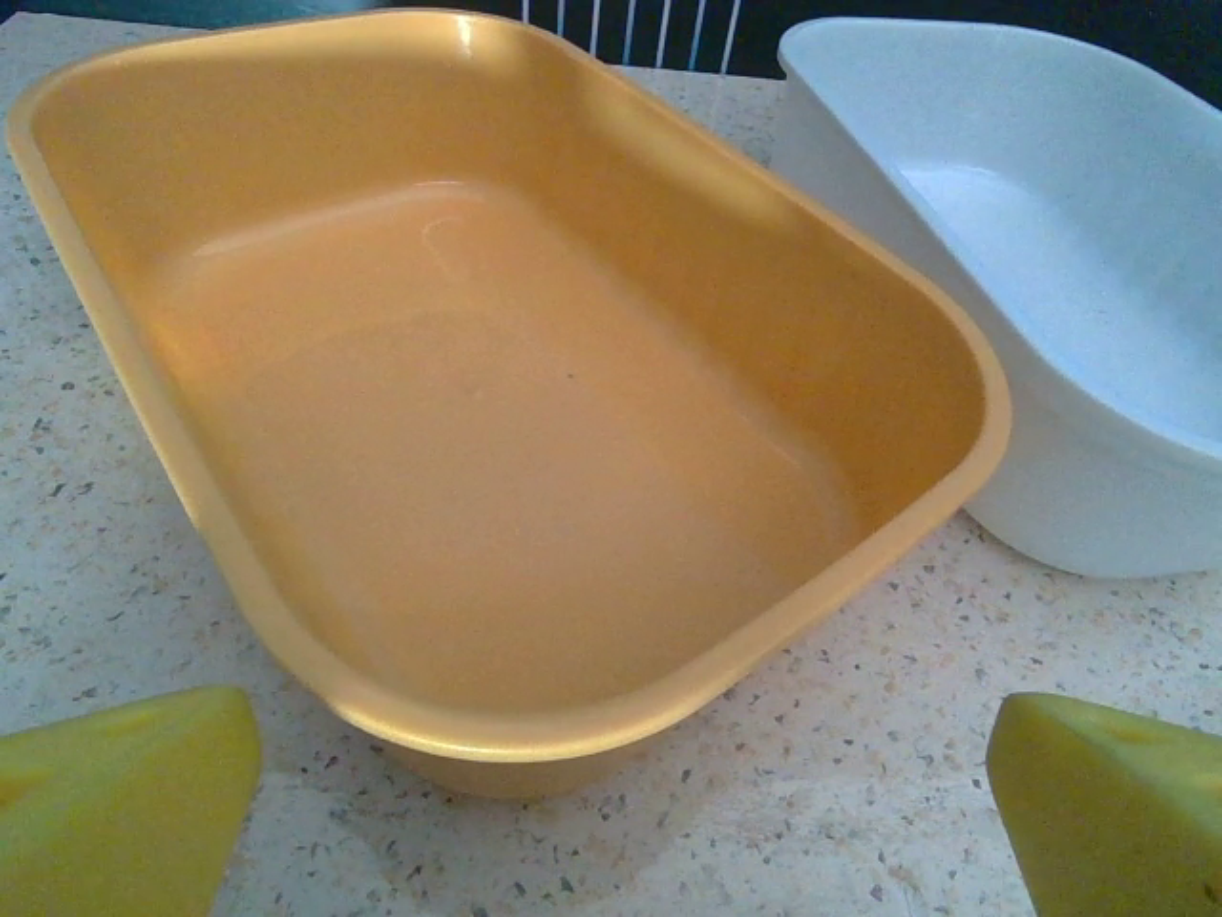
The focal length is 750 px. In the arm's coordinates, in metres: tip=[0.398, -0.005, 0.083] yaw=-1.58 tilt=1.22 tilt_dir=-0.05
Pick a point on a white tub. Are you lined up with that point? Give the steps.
White tub: at (1024, 163)
Where the gripper would land if lowered straight down: (614, 750)
Offset right in the picture ≈ 0.190 m
Offset up in the picture ≈ 0.294 m
Picture right, in the arm's axes = (cos(yaw), sin(yaw)) = (cos(-1.58), sin(-1.58)) = (-0.009, -1.000)
Picture up, in the arm's axes = (-sin(yaw), cos(yaw)) = (1.000, -0.009)
Move = offset right × picture right + offset up × picture up = 0.190 × (-0.009, -1.000) + 0.294 × (1.000, -0.009) = (0.292, -0.193) m
Target = tip + move = (0.398, -0.005) + (0.292, -0.193) = (0.690, -0.198) m
Length of the move = √(0.292² + (-0.193)²) = 0.350 m
Lined up (within 0.02 m)? 0.350 ≥ 0.02, so no
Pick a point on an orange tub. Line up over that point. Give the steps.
Orange tub: at (537, 415)
Where the gripper would land if lowered straight down: (614, 750)
Offset right in the picture ≈ -0.018 m
Offset up in the picture ≈ 0.121 m
Picture right, in the arm's axes = (cos(yaw), sin(yaw)) = (cos(-1.58), sin(-1.58)) = (-0.009, -1.000)
Picture up, in the arm's axes = (-sin(yaw), cos(yaw)) = (1.000, -0.009)
Move = offset right × picture right + offset up × picture up = -0.018 × (-0.009, -1.000) + 0.121 × (1.000, -0.009) = (0.121, 0.017) m
Target = tip + move = (0.398, -0.005) + (0.121, 0.017) = (0.519, 0.012) m
Length of the move = √(0.121² + 0.017²) = 0.122 m
Lined up already (within 0.02 m)? 0.122 ≥ 0.02, so no
